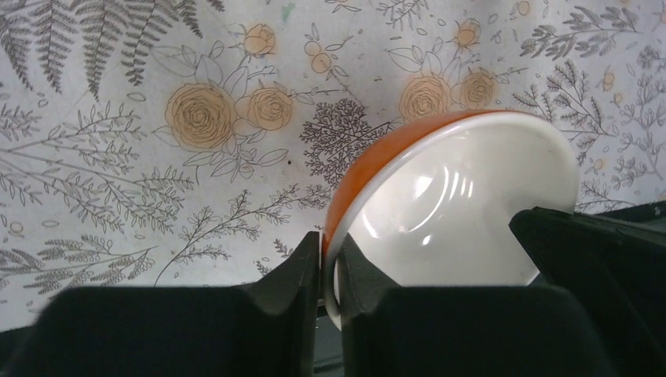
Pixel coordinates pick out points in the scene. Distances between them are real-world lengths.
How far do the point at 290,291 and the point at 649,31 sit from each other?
0.352 m

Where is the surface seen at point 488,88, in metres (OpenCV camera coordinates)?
(0.111, -0.075, 0.242)

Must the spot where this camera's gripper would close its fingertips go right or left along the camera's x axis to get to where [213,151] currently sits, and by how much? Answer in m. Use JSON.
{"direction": "left", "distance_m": 0.072}

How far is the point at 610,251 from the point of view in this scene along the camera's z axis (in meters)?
0.133

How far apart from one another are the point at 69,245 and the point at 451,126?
222 mm

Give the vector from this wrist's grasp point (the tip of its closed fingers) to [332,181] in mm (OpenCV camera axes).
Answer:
(1, -26, 81)

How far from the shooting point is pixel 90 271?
20.6 centimetres

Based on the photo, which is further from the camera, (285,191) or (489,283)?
(285,191)

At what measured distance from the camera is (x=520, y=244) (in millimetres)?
169

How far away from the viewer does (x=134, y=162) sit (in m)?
0.198

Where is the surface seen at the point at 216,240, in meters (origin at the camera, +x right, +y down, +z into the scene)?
(-0.077, 0.032, 0.220)

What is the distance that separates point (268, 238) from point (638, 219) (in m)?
0.339

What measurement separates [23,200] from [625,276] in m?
0.296

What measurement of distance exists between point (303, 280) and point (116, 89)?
0.170m

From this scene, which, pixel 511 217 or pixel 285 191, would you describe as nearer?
pixel 511 217

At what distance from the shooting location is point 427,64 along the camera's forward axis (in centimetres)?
22.7

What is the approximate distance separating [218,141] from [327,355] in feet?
0.587

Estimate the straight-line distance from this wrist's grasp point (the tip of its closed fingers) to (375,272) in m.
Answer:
0.056

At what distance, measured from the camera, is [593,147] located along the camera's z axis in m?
0.278

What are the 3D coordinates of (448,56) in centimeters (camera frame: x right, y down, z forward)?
(7.7, -9.3, 22.9)

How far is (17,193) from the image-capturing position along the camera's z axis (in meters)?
0.187

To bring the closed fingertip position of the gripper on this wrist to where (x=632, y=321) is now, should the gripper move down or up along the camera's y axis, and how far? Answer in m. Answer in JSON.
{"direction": "down", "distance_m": 0.032}

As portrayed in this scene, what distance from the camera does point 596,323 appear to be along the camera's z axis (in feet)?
0.463

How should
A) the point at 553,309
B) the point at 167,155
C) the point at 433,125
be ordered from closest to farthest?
the point at 553,309, the point at 433,125, the point at 167,155

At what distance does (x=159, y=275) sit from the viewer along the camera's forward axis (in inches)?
8.53

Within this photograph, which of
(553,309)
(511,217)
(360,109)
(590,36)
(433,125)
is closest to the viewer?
(553,309)

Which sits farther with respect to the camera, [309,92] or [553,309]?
[309,92]
